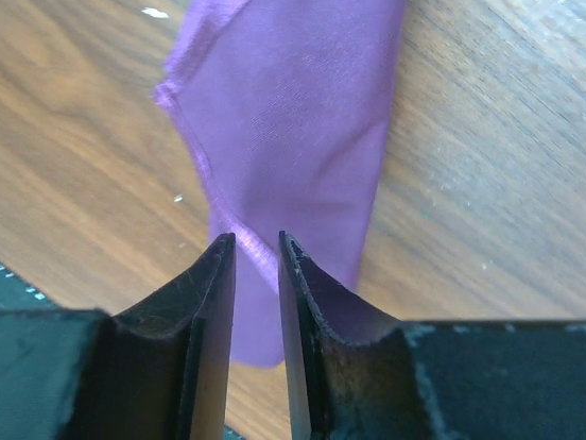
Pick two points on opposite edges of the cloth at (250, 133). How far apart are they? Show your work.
Physical size ≈ 9.0 cm
Edges: (172, 120), (382, 155)
Size in the image = √((382 - 172)² + (155 - 120)²) = 213 px
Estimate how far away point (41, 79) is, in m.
0.201
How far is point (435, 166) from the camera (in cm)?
16.4
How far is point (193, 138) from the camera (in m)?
0.176
